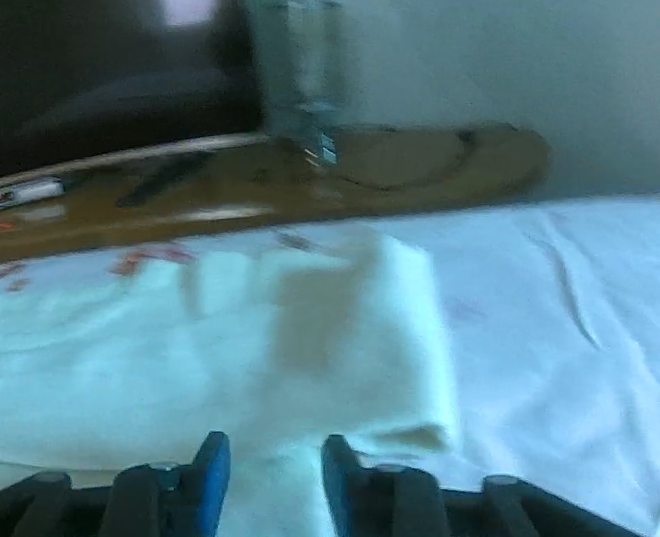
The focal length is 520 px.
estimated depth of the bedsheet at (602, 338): 0.247 m
